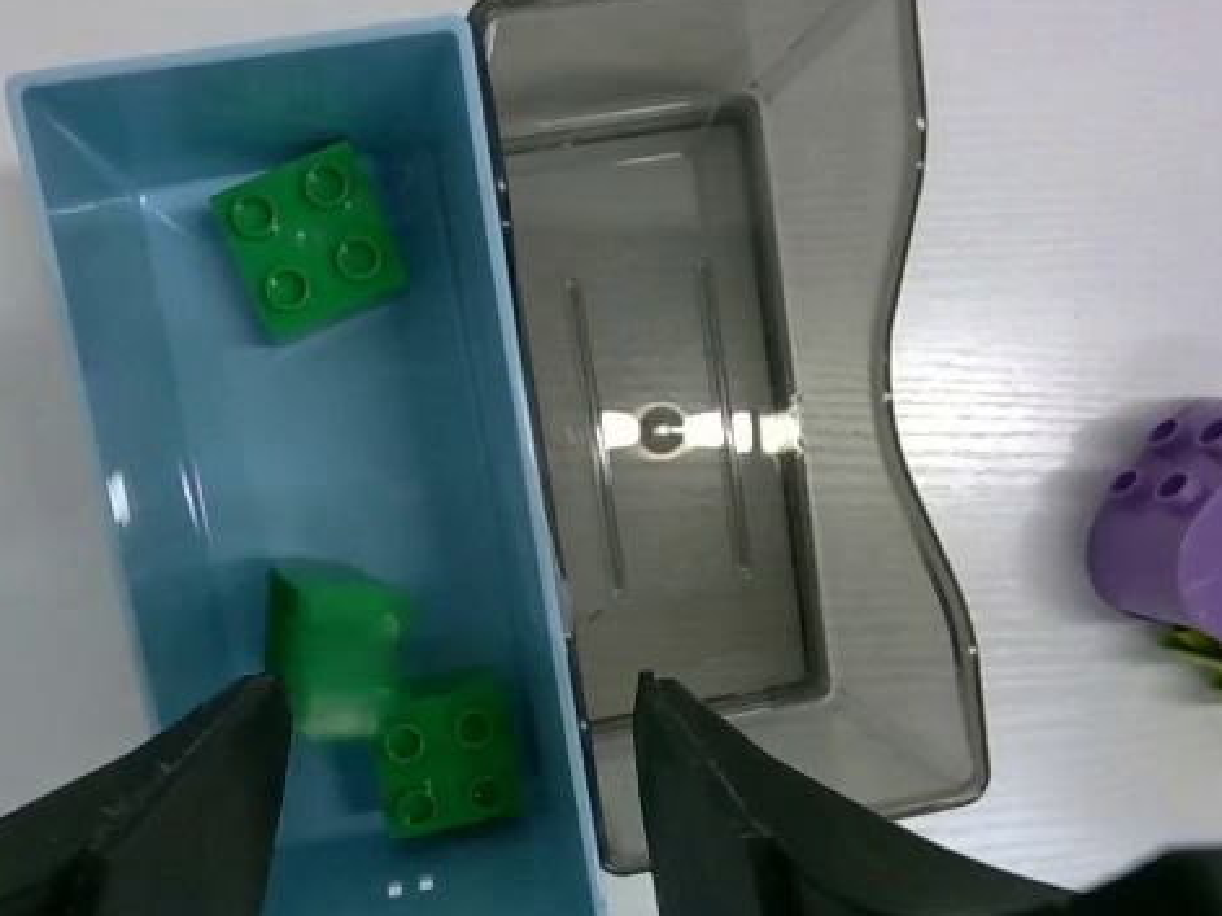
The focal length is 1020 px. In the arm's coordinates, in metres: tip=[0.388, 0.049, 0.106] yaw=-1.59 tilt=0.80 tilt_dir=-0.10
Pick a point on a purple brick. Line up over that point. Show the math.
Purple brick: at (1205, 541)
Going straight down, the gripper lands at: (440, 617)
Offset right in the image ≈ 0.175 m
Offset up in the image ≈ 0.016 m
Image right, in the arm's axes = (cos(yaw), sin(yaw)) = (cos(-1.59), sin(-1.59)) = (-0.019, -1.000)
Image up, in the arm's axes = (-sin(yaw), cos(yaw)) = (1.000, -0.019)
Move = offset right · image right + offset up · image up = 0.175 · (-0.019, -1.000) + 0.016 · (1.000, -0.019) = (0.013, -0.175) m
Target = tip + move = (0.388, 0.049) + (0.013, -0.175) = (0.401, -0.126) m
Distance to move = √(0.013² + (-0.175)²) = 0.175 m
Lined up before the move (within 0.02 m)? 0.175 ≥ 0.02, so no
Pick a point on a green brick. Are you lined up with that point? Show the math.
Green brick: at (333, 618)
Going straight down, the gripper lands at: (440, 617)
Offset right in the image ≈ -0.022 m
Offset up in the image ≈ 0.005 m
Image right, in the arm's axes = (cos(yaw), sin(yaw)) = (cos(-1.59), sin(-1.59)) = (-0.019, -1.000)
Image up, in the arm's axes = (-sin(yaw), cos(yaw)) = (1.000, -0.019)
Move = offset right · image right + offset up · image up = -0.022 · (-0.019, -1.000) + 0.005 · (1.000, -0.019) = (0.005, 0.022) m
Target = tip + move = (0.388, 0.049) + (0.005, 0.022) = (0.393, 0.071) m
Distance to move = √(0.005² + 0.022²) = 0.023 m
Lined up (within 0.02 m)? 0.023 ≥ 0.02, so no
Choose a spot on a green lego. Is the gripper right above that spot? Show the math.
Green lego: at (317, 255)
Going straight down, the gripper lands at: (440, 617)
Offset right in the image ≈ -0.026 m
Offset up in the image ≈ 0.080 m
Image right, in the arm's axes = (cos(yaw), sin(yaw)) = (cos(-1.59), sin(-1.59)) = (-0.019, -1.000)
Image up, in the arm's axes = (-sin(yaw), cos(yaw)) = (1.000, -0.019)
Move = offset right · image right + offset up · image up = -0.026 · (-0.019, -1.000) + 0.080 · (1.000, -0.019) = (0.080, 0.024) m
Target = tip + move = (0.388, 0.049) + (0.080, 0.024) = (0.468, 0.073) m
Distance to move = √(0.080² + 0.024²) = 0.084 m
Lined up (within 0.02 m)? 0.084 ≥ 0.02, so no
